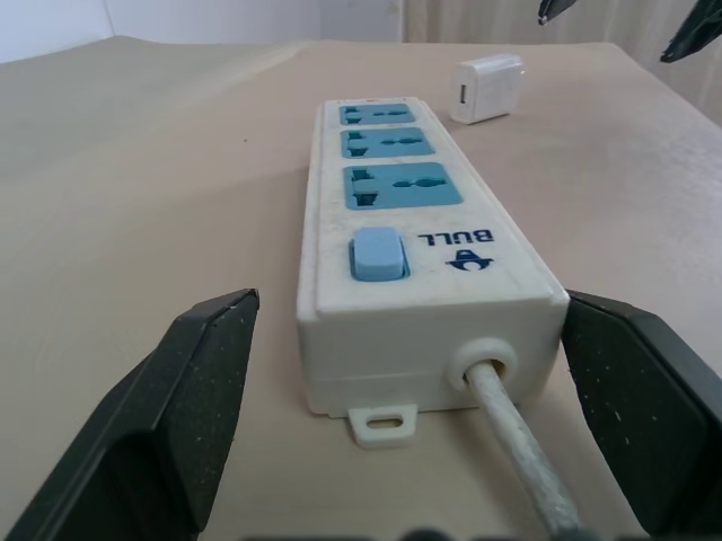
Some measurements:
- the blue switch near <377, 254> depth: 9.5 centimeters
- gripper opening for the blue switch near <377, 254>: 1.2 centimeters
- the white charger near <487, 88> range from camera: 27.2 centimeters
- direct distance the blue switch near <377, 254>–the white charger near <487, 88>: 22.1 centimeters
